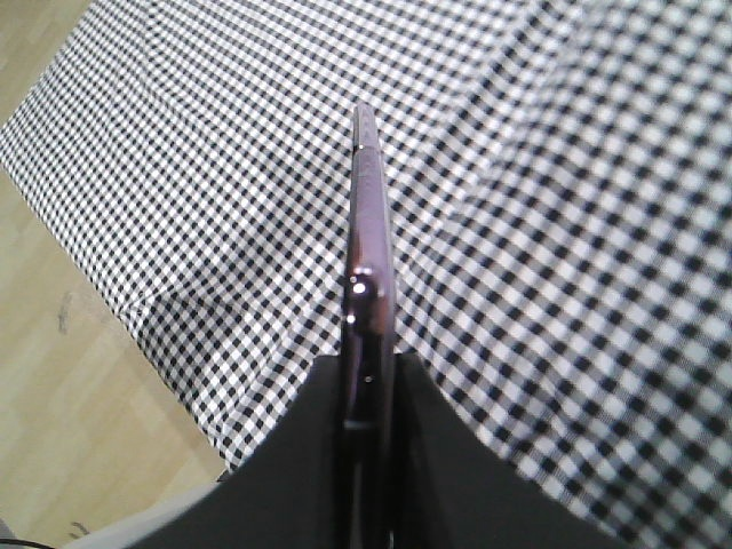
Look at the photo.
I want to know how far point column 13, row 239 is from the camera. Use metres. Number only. 1.936
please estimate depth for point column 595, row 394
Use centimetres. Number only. 39.4
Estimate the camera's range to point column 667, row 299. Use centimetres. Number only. 39.0
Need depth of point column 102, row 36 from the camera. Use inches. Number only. 41.5
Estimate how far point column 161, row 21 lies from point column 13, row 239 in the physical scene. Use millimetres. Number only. 1345
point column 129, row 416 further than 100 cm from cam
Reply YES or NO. YES.
